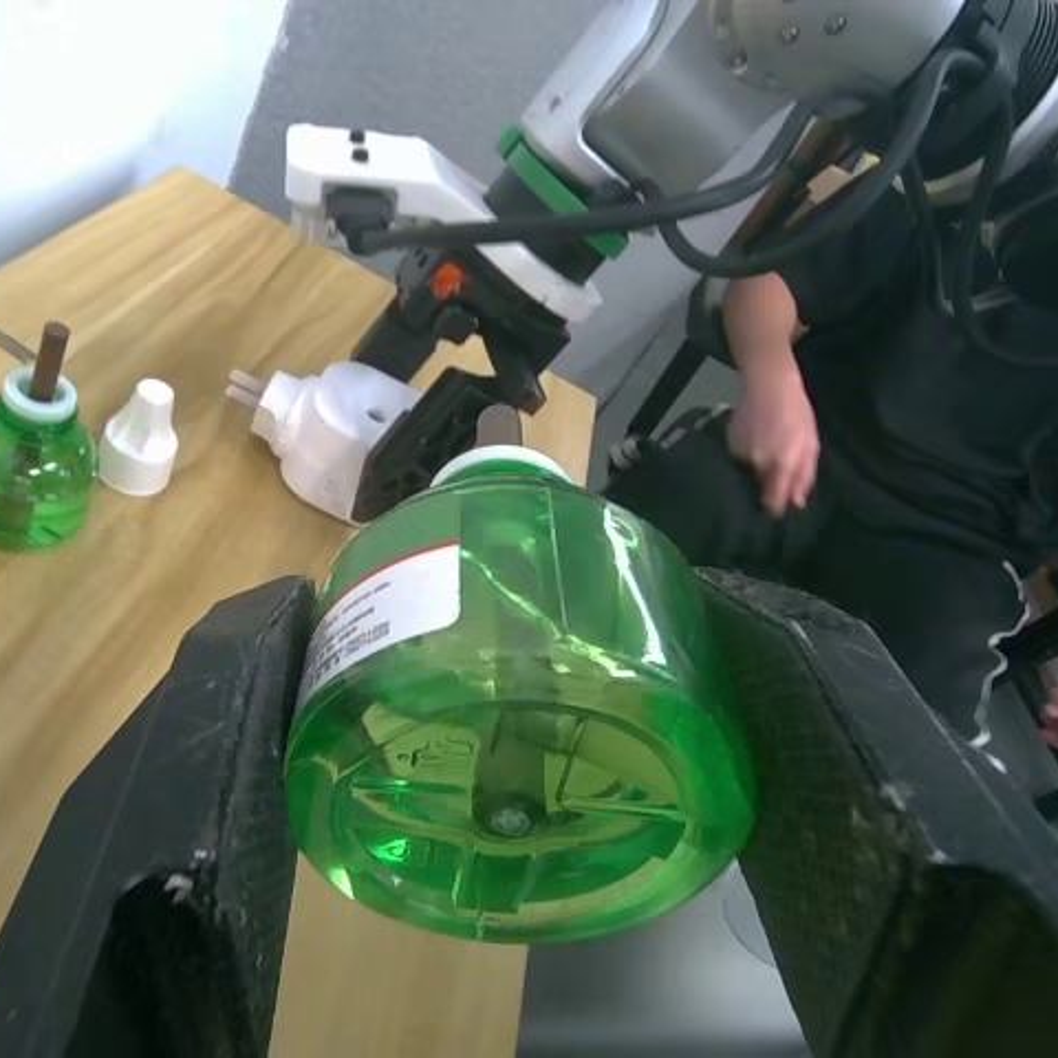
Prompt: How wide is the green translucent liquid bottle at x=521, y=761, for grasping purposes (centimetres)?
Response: about 4.0 centimetres

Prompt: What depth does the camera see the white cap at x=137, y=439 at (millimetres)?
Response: about 294 millimetres

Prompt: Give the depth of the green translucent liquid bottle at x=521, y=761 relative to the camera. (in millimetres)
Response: about 75 millimetres

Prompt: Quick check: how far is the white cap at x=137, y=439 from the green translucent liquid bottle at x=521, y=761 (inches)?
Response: about 9.8 inches

